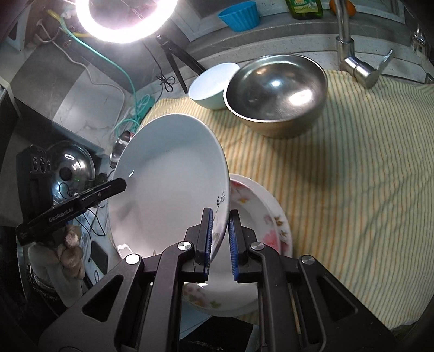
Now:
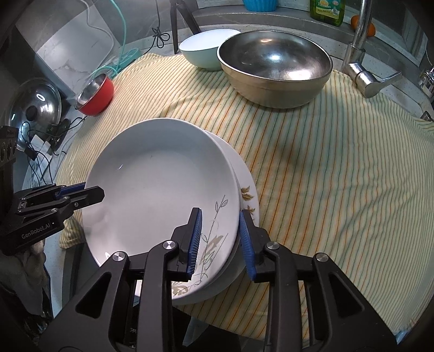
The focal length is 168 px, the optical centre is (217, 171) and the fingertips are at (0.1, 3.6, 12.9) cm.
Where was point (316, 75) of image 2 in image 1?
[317, 90]
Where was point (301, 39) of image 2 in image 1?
[293, 59]
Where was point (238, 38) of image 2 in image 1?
[239, 77]
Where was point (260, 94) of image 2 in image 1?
[273, 130]
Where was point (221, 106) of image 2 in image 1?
[243, 144]
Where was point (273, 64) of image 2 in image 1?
[275, 90]
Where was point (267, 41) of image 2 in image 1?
[263, 71]
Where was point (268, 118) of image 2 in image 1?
[285, 146]
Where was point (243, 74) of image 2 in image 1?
[252, 120]
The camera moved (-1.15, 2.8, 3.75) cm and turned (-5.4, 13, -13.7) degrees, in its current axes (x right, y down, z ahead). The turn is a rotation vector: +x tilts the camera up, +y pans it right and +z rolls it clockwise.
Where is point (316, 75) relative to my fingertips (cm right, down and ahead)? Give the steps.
Match in image 1: (317, 90)
Lens distortion: too large to triangulate
Depth ≈ 15.6 cm
Right of the camera ≈ 12.3 cm
Down from the camera ≈ -11.9 cm
From the fingertips = (right, down, depth) − fingertips = (12.3, -11.9, 15.6) − (0.1, 3.6, 12.9) = (12.2, -15.5, 2.7) cm
Would closing now pinch that exact spot? no
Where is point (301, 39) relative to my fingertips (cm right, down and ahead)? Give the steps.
Match in image 1: (293, 59)
Lens distortion: too large to triangulate
Depth ≈ 16.3 cm
Right of the camera ≈ 12.1 cm
Down from the camera ≈ -19.1 cm
From the fingertips = (right, down, depth) − fingertips = (12.1, -19.1, 16.3) − (0.1, 3.6, 12.9) = (12.0, -22.7, 3.4) cm
Would closing now pinch that exact spot? no
